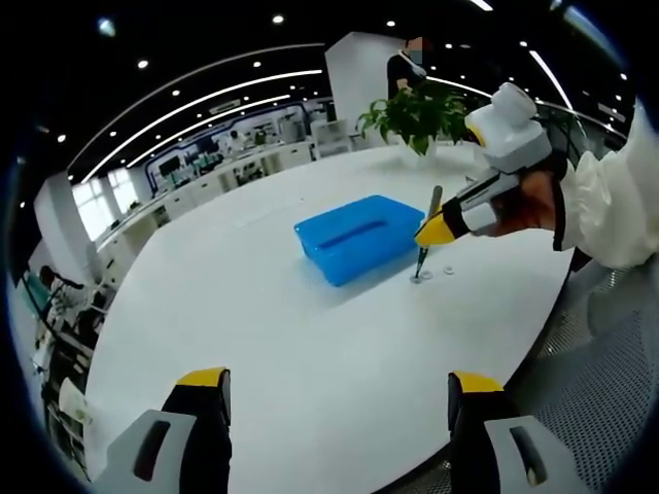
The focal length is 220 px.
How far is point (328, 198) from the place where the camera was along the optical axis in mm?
551

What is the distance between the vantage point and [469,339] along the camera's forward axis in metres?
0.189

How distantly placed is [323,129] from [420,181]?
2377 mm

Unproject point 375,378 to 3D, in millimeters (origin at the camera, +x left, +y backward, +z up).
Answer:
(-30, -181, -102)

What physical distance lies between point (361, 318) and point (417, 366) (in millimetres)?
84

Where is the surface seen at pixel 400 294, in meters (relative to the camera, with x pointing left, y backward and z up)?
(-0.070, -0.256, -0.033)

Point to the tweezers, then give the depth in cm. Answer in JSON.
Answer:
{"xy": [435, 201], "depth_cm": 21.1}

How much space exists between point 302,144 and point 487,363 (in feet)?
9.073

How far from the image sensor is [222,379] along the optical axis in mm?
83

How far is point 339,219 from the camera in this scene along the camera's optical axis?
360 mm

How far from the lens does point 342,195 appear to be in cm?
55.7

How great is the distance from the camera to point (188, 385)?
2.74 inches

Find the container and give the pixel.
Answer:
(355,240)

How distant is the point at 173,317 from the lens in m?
0.283

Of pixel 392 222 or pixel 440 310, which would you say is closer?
pixel 440 310

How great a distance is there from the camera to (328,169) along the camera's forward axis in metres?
0.839

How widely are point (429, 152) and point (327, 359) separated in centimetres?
73.5

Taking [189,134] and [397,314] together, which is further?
[189,134]

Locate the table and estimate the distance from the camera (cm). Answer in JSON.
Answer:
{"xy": [258, 341], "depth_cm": 23.3}

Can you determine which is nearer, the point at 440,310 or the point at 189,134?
the point at 440,310
